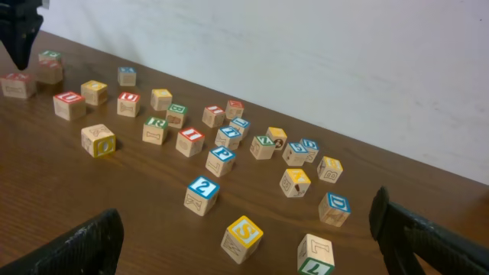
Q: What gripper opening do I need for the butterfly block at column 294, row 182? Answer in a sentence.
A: For the butterfly block at column 294, row 182, the width is 45 mm.
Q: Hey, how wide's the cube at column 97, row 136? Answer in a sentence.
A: For the cube at column 97, row 136, the width is 44 mm.
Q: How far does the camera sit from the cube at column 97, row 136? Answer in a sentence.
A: From where the picture was taken, the cube at column 97, row 136 is about 317 mm away.
